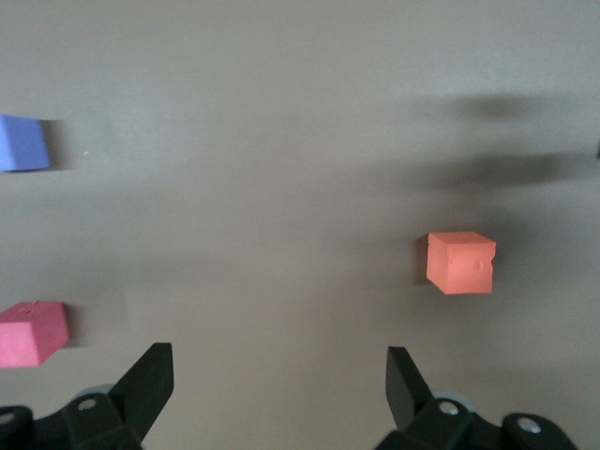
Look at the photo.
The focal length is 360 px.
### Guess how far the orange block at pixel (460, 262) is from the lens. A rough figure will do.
426 mm

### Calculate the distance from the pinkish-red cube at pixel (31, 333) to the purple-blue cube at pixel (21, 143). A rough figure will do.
225 mm

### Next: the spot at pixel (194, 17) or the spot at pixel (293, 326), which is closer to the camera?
The spot at pixel (194, 17)

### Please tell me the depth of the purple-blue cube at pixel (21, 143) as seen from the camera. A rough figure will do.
408 mm

